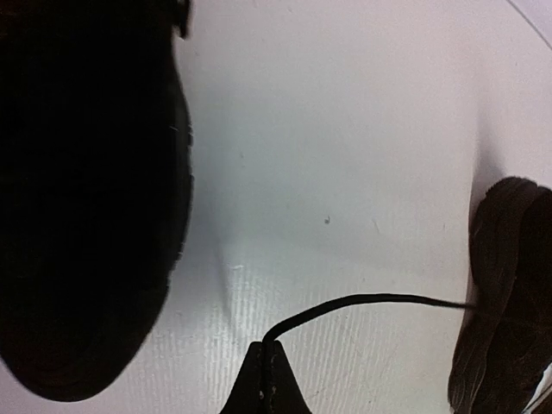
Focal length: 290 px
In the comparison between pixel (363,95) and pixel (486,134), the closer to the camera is pixel (363,95).
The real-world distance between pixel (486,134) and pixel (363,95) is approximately 15.6 cm.
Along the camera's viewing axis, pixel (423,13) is 21.1 cm out.
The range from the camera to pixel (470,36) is 23.4 cm.
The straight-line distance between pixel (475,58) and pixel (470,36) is 2.9 cm.
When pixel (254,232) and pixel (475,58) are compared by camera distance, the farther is pixel (475,58).
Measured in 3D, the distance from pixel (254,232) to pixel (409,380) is 18.7 cm.
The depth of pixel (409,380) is 19.6 cm.
